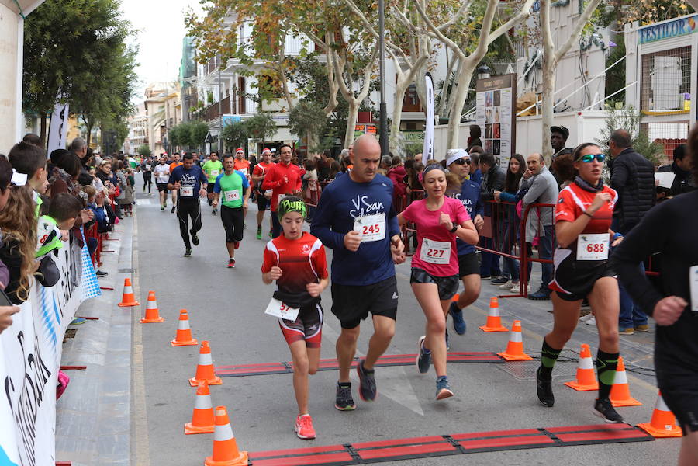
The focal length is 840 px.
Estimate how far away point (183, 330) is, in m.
8.33
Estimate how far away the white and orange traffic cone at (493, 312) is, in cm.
893.0
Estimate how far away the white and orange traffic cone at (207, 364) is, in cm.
669.1
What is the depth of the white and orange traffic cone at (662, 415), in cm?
546.9
